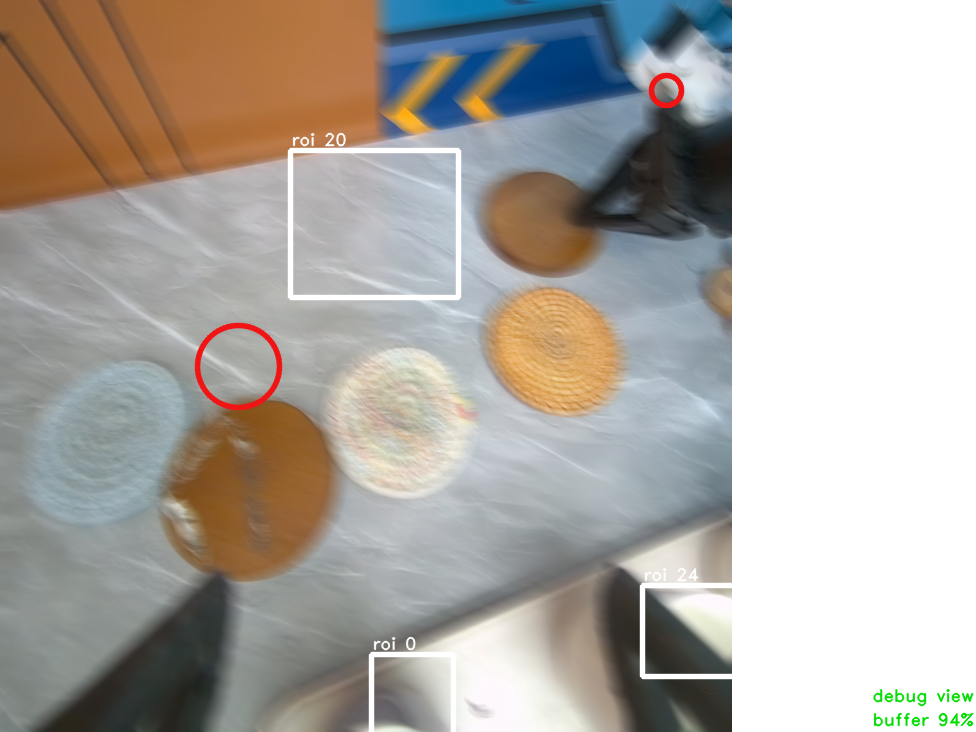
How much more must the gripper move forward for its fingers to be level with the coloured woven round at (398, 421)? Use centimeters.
18.8

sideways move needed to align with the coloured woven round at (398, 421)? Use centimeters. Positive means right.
-1.2

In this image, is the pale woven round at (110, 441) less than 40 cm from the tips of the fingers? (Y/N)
Y

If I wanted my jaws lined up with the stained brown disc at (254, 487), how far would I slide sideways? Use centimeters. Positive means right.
-10.6

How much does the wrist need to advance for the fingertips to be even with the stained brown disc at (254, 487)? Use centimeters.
14.8

